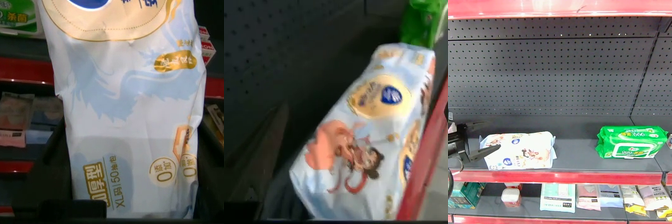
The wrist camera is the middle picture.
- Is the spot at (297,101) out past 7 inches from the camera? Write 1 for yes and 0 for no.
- 1
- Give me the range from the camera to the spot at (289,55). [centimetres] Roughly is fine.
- About 43 centimetres
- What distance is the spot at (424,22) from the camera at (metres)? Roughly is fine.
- About 0.39 metres
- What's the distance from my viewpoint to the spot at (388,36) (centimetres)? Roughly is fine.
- About 52 centimetres
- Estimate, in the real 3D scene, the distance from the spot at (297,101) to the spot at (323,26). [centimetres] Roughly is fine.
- About 22 centimetres
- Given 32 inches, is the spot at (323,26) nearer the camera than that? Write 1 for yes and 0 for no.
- 1
